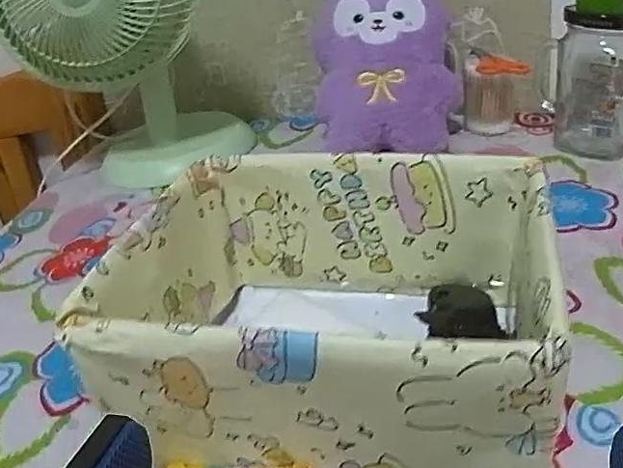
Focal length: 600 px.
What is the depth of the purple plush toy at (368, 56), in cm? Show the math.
True span ≈ 12.5 cm
Opposite edges: (318, 60), (445, 51)
Apparent span = √((445 − 318)² + (60 − 51)²) = 127 px
Depth = focal length × true span / apparent span = 600 × 12.5 / 127 = 59.1 cm
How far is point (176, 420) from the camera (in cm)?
21.9
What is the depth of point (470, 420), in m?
0.198
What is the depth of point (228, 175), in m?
0.332
